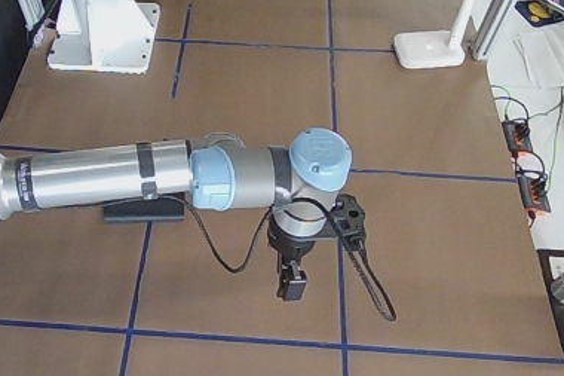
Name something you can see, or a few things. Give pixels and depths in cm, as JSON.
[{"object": "orange connector block", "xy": [530, 177], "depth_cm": 130.0}, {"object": "white folded cloth", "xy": [542, 58], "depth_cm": 158.4}]
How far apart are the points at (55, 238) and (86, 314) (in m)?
0.187
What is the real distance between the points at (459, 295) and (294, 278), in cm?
45.2
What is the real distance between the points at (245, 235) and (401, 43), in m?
0.706
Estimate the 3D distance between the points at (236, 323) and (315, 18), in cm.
91.2
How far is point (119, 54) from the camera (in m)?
1.432
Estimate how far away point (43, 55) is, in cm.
144.5
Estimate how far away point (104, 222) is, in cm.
115.6
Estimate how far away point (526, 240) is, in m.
1.133
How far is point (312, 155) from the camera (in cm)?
64.4
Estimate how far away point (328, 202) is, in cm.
69.4
